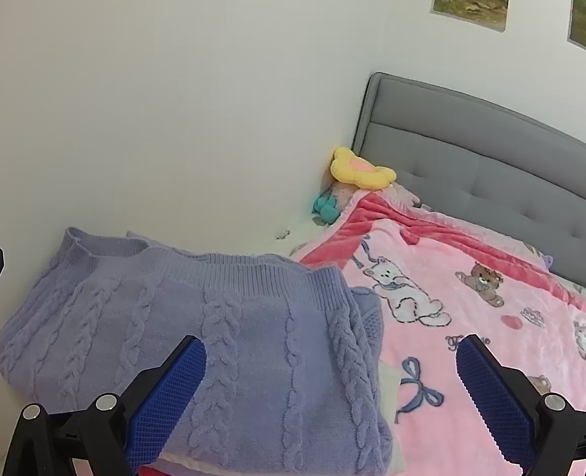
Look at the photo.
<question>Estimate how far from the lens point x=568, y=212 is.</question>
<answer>Point x=568, y=212 sits about 105.4 cm away.</answer>
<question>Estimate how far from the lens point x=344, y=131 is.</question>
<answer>Point x=344, y=131 sits about 140.7 cm away.</answer>
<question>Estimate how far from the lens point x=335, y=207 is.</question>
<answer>Point x=335, y=207 sits about 126.0 cm away.</answer>
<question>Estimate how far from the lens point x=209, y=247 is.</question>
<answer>Point x=209, y=247 sits about 84.7 cm away.</answer>
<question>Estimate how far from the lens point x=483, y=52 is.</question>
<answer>Point x=483, y=52 sits about 115.6 cm away.</answer>
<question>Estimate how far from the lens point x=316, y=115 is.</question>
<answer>Point x=316, y=115 sits about 111.2 cm away.</answer>
